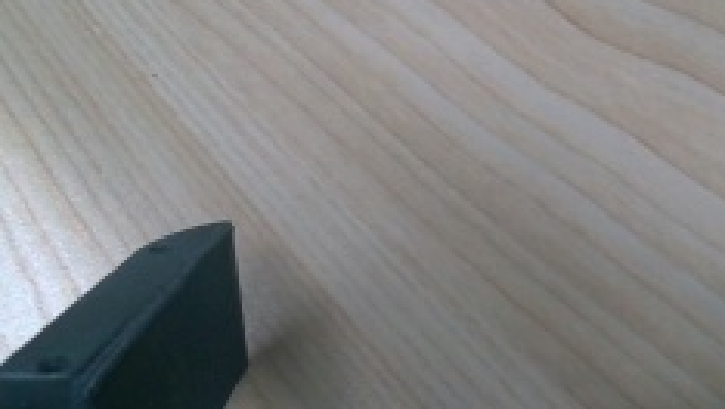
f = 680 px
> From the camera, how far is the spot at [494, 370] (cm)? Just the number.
11.3
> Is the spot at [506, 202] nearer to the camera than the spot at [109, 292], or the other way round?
spot at [109, 292]
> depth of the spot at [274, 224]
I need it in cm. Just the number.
13.2
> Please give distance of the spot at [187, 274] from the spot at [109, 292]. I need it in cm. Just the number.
0.8
